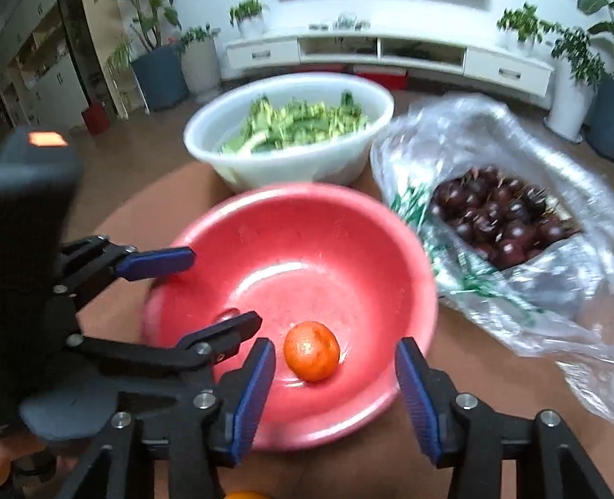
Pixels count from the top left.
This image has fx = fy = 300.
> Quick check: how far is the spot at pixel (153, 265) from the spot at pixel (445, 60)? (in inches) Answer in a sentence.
In the real scene, the spot at pixel (153, 265) and the spot at pixel (445, 60) are separated by 77.7 in, point to point.
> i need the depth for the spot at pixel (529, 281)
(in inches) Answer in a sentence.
The distance between the lens and the spot at pixel (529, 281) is 6.4 in.
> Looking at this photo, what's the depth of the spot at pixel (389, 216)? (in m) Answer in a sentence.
From where the picture was taken, the spot at pixel (389, 216) is about 0.209 m away.
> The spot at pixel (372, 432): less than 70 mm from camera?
nope
